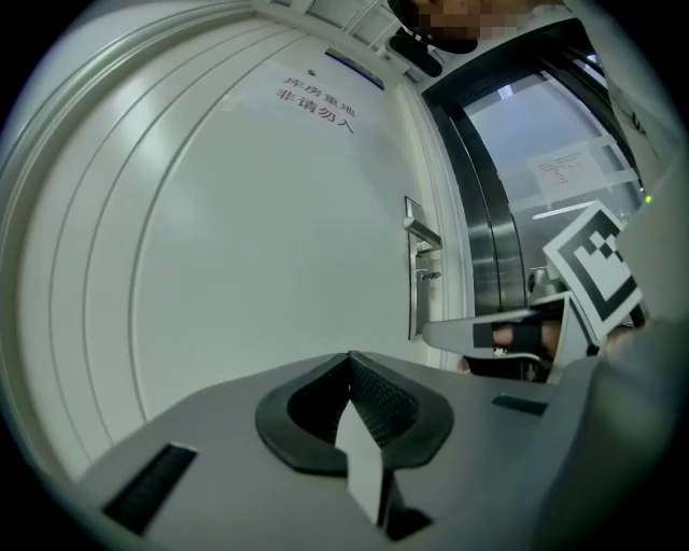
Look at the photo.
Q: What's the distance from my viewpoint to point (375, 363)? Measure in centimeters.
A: approx. 8.6 cm
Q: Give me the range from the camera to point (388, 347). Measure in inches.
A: approx. 10.3 in
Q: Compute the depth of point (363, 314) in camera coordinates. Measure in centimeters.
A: approx. 23.9 cm
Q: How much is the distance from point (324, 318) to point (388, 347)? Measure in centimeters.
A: approx. 13.8 cm
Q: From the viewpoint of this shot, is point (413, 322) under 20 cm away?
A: no
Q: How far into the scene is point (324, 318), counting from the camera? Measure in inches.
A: approx. 7.9 in
